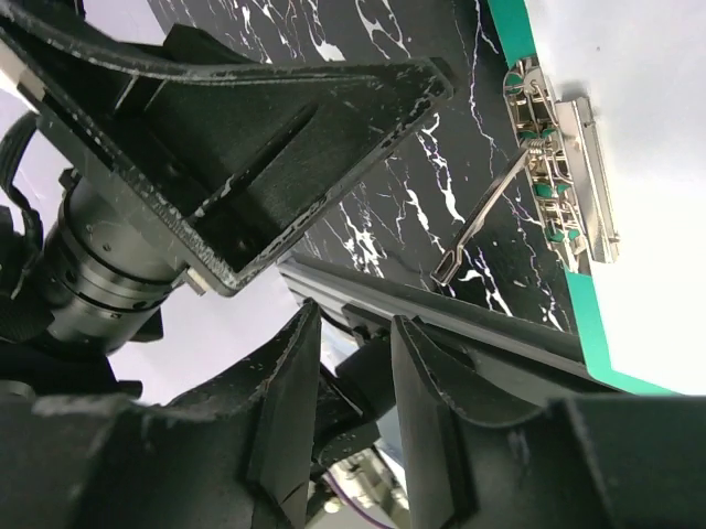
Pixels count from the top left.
- I'd like to know which is nearer the camera: the clip at x=557, y=176 or point x=361, y=49. Reply in plain English.
- the clip at x=557, y=176
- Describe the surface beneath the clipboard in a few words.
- black marble pattern with white veins
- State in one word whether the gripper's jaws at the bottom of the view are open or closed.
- open
- Tell me how far into the scene point x=360, y=75 sits, measured from the camera. Answer in centimeters. Reply in plain English.
- Its depth is about 10.9 cm.
- Which one is more distant from the lens: point x=560, y=331 or point x=683, y=60? Reply in plain English.
- That's point x=560, y=331.
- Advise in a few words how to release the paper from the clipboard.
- press the clip's lever to open it
